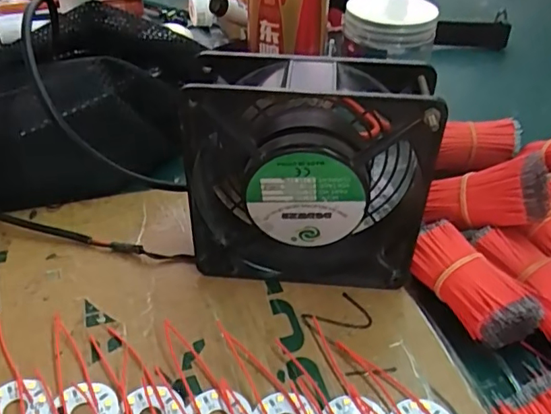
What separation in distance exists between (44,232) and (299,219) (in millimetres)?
164

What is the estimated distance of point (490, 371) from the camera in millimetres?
269

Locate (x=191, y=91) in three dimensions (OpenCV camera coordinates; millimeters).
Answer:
(-37, -51, 238)

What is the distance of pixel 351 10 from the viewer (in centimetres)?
49.6

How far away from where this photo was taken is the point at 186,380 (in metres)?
0.257

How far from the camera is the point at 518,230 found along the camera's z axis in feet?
1.018

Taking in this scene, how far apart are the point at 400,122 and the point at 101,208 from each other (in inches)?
8.35

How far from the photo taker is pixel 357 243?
0.313m

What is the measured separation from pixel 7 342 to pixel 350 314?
179 mm

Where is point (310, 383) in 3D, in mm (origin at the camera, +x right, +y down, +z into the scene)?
(17, 85, 257)

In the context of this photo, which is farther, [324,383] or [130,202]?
[130,202]

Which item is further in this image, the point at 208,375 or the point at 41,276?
the point at 41,276

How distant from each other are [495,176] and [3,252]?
11.50 inches

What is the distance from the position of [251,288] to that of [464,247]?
0.390ft

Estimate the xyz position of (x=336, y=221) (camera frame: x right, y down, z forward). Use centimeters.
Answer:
(3.1, 0.7, 27.5)

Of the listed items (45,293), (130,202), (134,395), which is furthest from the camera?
(130,202)

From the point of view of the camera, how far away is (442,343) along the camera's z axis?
0.911 feet

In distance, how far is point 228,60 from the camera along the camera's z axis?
0.266 metres

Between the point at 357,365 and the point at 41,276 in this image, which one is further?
the point at 41,276

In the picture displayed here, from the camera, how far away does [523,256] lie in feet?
0.950

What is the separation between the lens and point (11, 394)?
9.80 inches

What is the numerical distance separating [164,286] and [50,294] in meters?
0.063

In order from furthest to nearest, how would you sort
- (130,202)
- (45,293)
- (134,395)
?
(130,202)
(45,293)
(134,395)
